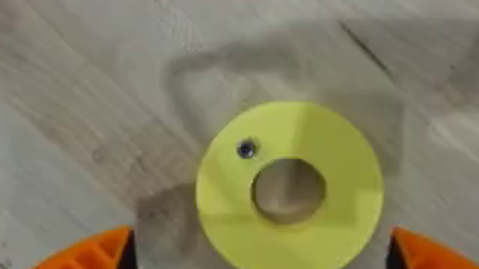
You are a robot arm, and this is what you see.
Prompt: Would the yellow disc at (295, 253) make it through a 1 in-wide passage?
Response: no

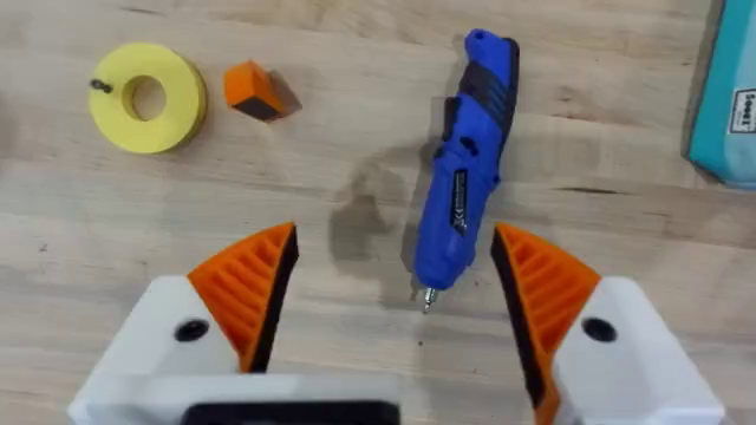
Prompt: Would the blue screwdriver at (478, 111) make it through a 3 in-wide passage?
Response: yes

